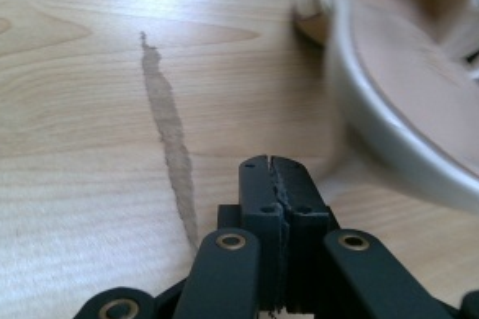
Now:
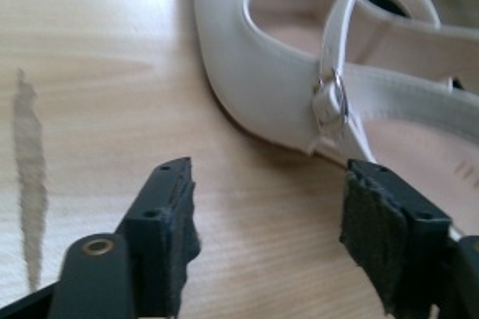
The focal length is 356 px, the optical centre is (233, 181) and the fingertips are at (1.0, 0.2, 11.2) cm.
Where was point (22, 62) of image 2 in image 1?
[141, 26]
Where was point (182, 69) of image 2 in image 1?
[285, 39]
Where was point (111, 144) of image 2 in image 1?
[237, 108]
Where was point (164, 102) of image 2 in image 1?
[276, 70]
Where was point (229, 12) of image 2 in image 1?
out of view
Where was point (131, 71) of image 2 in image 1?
[241, 38]
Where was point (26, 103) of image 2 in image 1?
[154, 66]
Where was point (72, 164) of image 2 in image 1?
[206, 125]
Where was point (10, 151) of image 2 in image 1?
[148, 111]
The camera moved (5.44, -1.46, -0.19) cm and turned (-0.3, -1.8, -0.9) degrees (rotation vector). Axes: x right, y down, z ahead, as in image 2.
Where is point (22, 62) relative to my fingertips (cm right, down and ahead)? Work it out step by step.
In image 1: (141, 26)
Lens distortion: small
Corrected for the turn = (141, 26) rotated by (0.3, 1.8, 0.9) degrees = (155, 24)
Shift in x = 155 - 22 = 133 px
Pixels from centre = 155 - 233 = -78 px
Depth = (focal length × move right - pixels from centre × move ahead) / shift = (356 × 5.44 - (-78) × (-0.19)) / 133 = (1936.64 - 14.82) / 133 = 1921.82 / 133 = 14.4 cm
Right of the camera = (x - centre x) × depth / focal length = (22 - 233) × 14.4 / 356 = -8.5 cm
Down from the camera = (y - centre y) × depth / focal length = (62 - 181) × 14.4 / 356 = -4.8 cm
Offset = (right, down, depth) - fingertips = (-8.5, -4.8, 14.4) - (1.0, 0.2, 11.2) = (-9.5, -5.0, 3.2) cm
Between the fingers? no
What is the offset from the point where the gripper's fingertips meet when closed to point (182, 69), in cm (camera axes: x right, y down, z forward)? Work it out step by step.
In image 1: (285, 39)
Lens distortion: small
Corrected for the turn = (285, 39) rotated by (0.3, 1.8, 0.9) degrees = (299, 37)
Shift in x = 299 - 182 = 117 px
Pixels from centre = 299 - 233 = 66 px
Depth = (focal length × move right - pixels from centre × move ahead) / shift = (356 × 5.44 - 66 × (-0.19)) / 117 = (1936.64 - (-12.54)) / 117 = 1949.18 / 117 = 16.7 cm
Right of the camera = (x - centre x) × depth / focal length = (182 - 233) × 16.7 / 356 = -2.4 cm
Down from the camera = (y - centre y) × depth / focal length = (69 - 181) × 16.7 / 356 = -5.3 cm
Offset = (right, down, depth) - fingertips = (-2.4, -5.3, 16.7) - (1.0, 0.2, 11.2) = (-3.4, -5.5, 5.5) cm
Between the fingers? no
